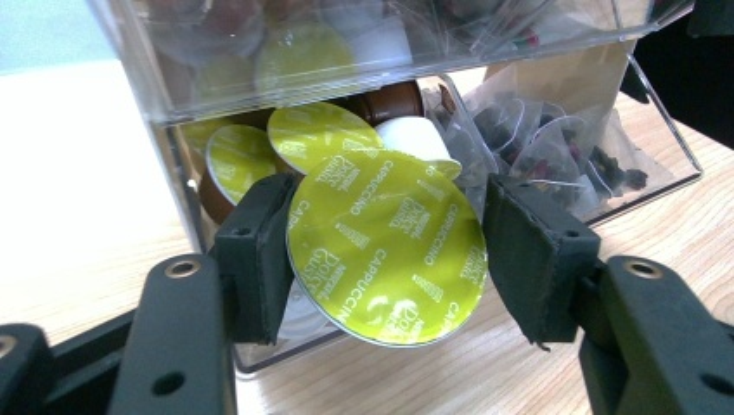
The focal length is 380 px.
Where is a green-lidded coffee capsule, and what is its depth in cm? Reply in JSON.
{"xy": [386, 248], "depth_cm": 8.2}
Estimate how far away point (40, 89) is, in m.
0.357
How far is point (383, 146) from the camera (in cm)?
17.2
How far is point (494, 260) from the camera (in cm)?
9.6
